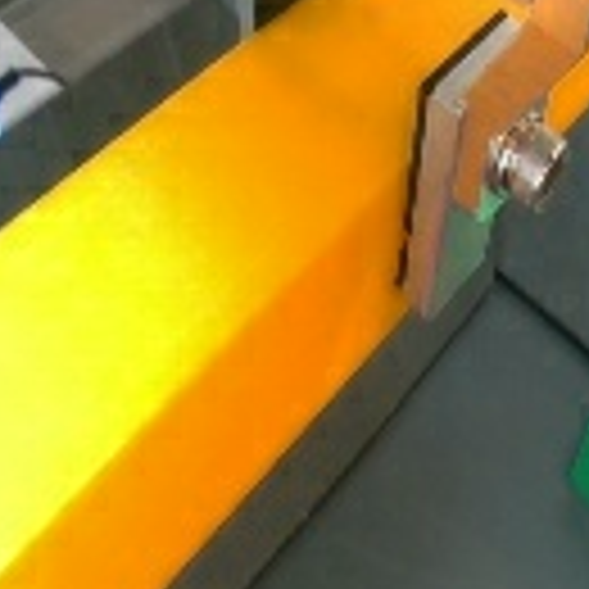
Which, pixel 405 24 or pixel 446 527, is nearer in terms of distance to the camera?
pixel 405 24

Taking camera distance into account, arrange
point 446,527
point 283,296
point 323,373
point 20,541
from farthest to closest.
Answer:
point 446,527 > point 323,373 > point 283,296 > point 20,541

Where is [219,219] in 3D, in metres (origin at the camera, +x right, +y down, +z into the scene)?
(-0.012, -0.009, 0.120)

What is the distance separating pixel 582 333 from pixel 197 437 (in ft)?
1.256

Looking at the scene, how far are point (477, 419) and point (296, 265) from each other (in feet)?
1.088

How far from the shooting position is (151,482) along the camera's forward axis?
0.109 meters

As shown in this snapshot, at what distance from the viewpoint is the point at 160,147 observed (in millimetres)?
129

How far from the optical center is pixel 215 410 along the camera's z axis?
0.374 ft

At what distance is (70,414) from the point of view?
0.337 feet

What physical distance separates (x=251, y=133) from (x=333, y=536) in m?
0.288

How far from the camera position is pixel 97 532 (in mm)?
104

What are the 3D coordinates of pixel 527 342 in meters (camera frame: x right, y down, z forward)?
(0.149, 0.023, 0.449)

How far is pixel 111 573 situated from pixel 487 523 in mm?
315

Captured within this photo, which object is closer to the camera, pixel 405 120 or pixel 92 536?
pixel 92 536

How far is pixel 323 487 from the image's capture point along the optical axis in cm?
39.5

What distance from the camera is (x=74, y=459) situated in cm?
9.9

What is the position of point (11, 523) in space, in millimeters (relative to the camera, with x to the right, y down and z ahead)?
(-38, 23, 95)

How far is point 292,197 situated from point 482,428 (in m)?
0.326

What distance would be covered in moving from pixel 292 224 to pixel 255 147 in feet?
0.052

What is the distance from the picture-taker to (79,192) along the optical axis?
0.123 meters

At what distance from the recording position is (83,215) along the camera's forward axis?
0.396ft

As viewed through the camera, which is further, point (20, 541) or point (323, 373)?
point (323, 373)

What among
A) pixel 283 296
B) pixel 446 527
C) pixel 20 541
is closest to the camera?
pixel 20 541
